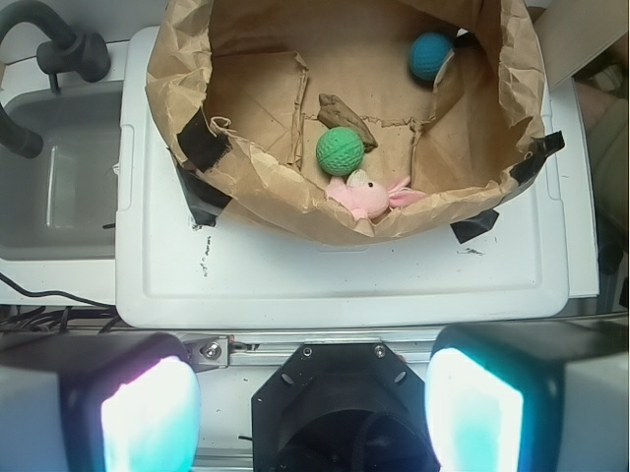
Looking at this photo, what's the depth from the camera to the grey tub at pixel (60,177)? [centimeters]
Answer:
About 36.8 centimeters
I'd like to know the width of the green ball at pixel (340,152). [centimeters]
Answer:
About 3.8 centimeters
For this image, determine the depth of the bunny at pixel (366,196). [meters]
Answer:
About 0.254 meters
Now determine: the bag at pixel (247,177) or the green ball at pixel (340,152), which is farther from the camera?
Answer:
The green ball
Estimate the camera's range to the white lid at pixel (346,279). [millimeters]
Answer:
About 278 millimeters
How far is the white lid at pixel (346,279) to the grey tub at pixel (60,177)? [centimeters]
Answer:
About 35.3 centimeters
